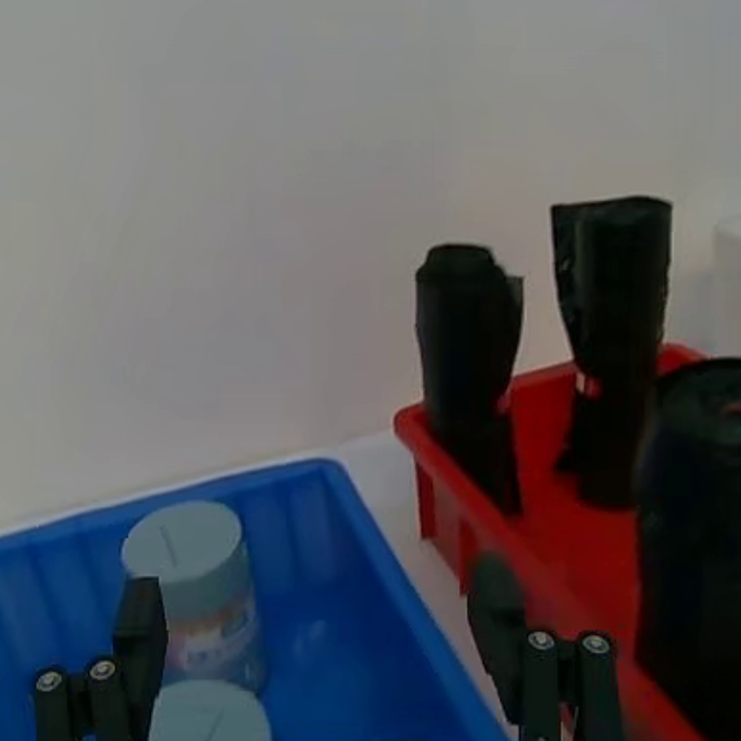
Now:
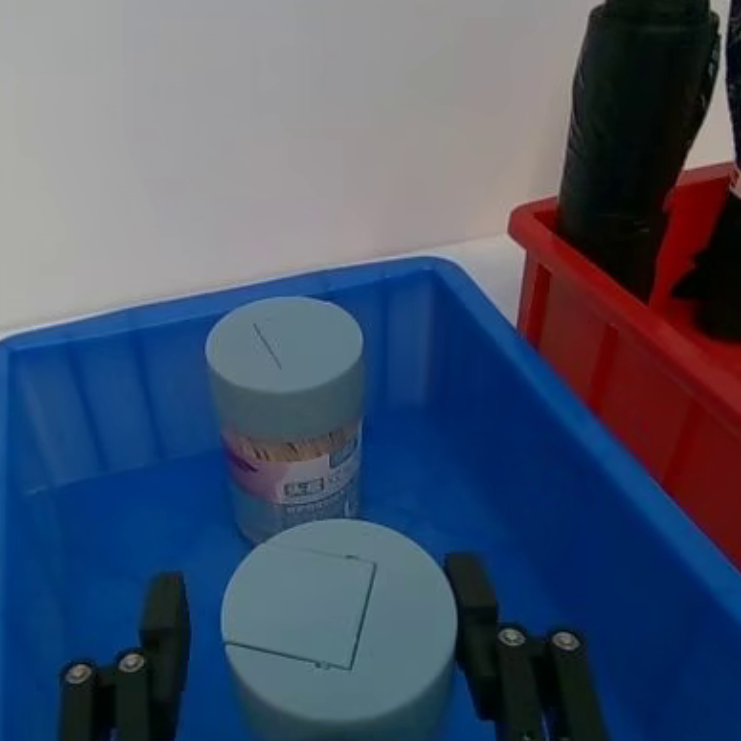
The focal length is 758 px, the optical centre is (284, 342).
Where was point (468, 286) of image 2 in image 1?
[343, 482]
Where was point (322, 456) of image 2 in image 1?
[214, 630]
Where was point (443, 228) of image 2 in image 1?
[371, 420]
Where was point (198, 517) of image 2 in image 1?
hidden
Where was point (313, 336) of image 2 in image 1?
[205, 534]
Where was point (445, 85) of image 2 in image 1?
[352, 308]
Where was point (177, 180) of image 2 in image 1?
[136, 399]
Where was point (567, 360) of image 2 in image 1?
[450, 537]
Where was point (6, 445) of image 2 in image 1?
out of view
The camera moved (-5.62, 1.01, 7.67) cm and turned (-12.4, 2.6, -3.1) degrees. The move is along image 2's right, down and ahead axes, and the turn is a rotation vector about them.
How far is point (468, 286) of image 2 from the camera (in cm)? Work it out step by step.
Same point in image 1: (343, 482)
Lens distortion: small
Corrected for the turn = (343, 482) rotated by (12.4, -2.6, 3.1) degrees = (305, 318)
Shift in x = 305 - 468 = -163 px
Pixels from centre = 305 - 284 = 21 px
Depth = (focal length * move right - pixels from centre * move ahead) / shift = (758 * (-5.62) - 21 * 7.67) / (-163) = (-4259.96 - 161.07) / (-163) = -4421.03 / (-163) = 27.1 cm
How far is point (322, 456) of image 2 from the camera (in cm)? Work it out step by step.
Same point in image 1: (214, 630)
Lens distortion: small
Corrected for the turn = (214, 630) rotated by (12.4, -2.6, 3.1) degrees = (173, 450)
Shift in x = 173 - 322 = -149 px
Pixels from centre = 173 - 284 = -111 px
Depth = (focal length * move right - pixels from centre * move ahead) / shift = (758 * (-5.62) - (-111) * 7.67) / (-149) = (-4259.96 - (-851.37)) / (-149) = -3408.59 / (-149) = 22.9 cm
